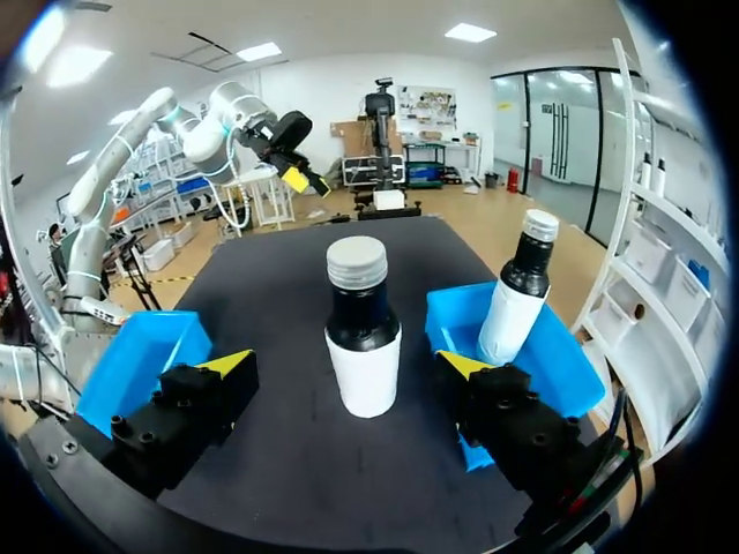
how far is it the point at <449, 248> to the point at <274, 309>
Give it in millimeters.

Approximately 408 millimeters.

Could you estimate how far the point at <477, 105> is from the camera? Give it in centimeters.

Approximately 347.9 centimeters.

